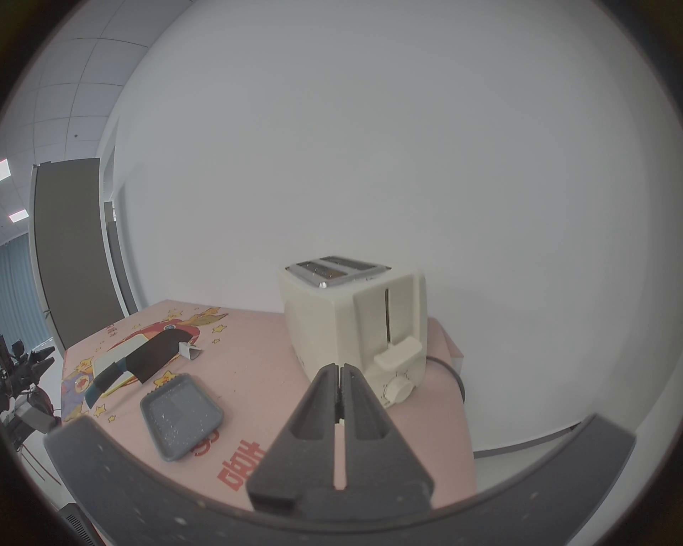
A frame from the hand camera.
Q: How far into the scene is pixel [344, 175], counting from the camera? Answer in m.
A: Measured from the camera, pixel [344, 175] is 0.340 m away.
Q: How far into the scene is pixel [478, 202], counting from the camera? Answer in m.
A: Measured from the camera, pixel [478, 202] is 0.280 m away.
Q: How far into the scene is pixel [462, 338], counting from the camera? Answer in m.
A: Measured from the camera, pixel [462, 338] is 0.359 m away.
Q: How far into the scene is pixel [313, 191], counting from the camera? Answer in m.
A: Measured from the camera, pixel [313, 191] is 0.366 m away.
Q: How far into the scene is pixel [493, 373], counting from the camera? Answer in m.
A: Measured from the camera, pixel [493, 373] is 0.348 m away.
Q: How far into the scene is pixel [448, 152], counting from the camera? Answer in m.
A: Measured from the camera, pixel [448, 152] is 0.272 m away.
